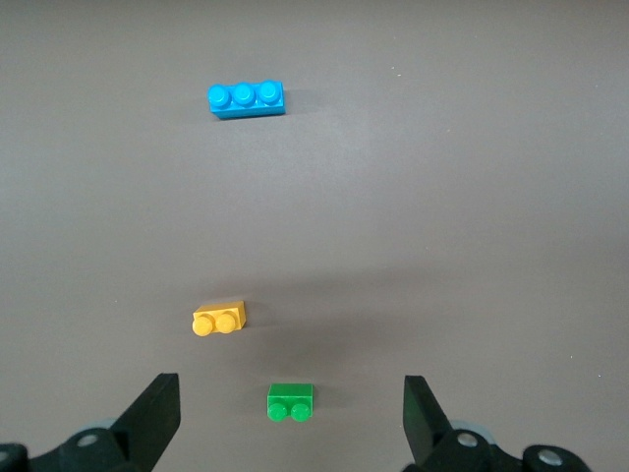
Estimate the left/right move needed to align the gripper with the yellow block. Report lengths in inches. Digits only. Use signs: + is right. -4.3
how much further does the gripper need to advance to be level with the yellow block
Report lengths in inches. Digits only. 13.1
